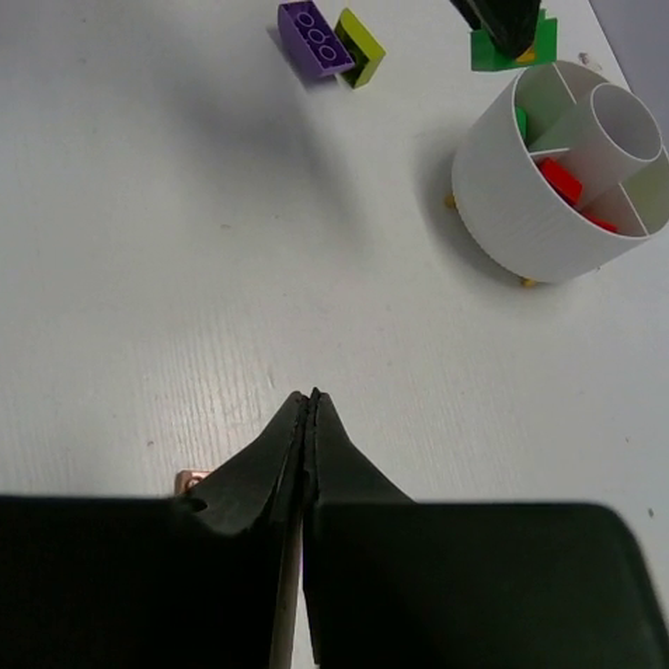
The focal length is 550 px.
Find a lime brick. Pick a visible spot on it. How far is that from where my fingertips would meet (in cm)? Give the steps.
Where the fingertips would meet: pixel (309, 406), depth ~ 14.9 cm
Lime brick: pixel (361, 45), depth ~ 41.2 cm
Ahead = object depth - fingertip depth = 41.2 - 14.9 = 26.3 cm
Right of the fingertips ~ 2.8 cm
Down from the fingertips ~ -24.2 cm
Total distance = sqrt(ahead**2 + right**2 + down**2) = sqrt(26.3**2 + 2.8**2 + (-24.2)**2) = 35.8 cm
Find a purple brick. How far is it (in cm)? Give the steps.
Position in the image: (314, 35)
Edge pixels: (289, 55), (329, 27)
Span in pixels = sqrt((329 - 289)**2 + (55 - 27)**2) = 49 px
Physical span ~ 3.8 cm
Distance from the camera = focal length * physical span / span in pixels = 550 * 3.8 / 49 = 42.7 cm
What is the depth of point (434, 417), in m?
0.37
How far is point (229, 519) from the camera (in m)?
0.07
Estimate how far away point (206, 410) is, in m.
0.31
